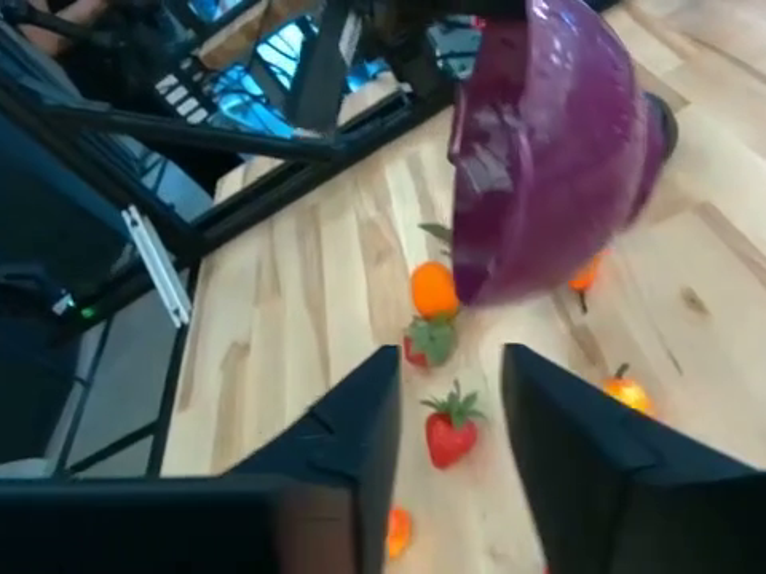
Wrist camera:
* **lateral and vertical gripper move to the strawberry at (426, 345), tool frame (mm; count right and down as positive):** [-1, 113]
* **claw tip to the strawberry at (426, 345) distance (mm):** 256
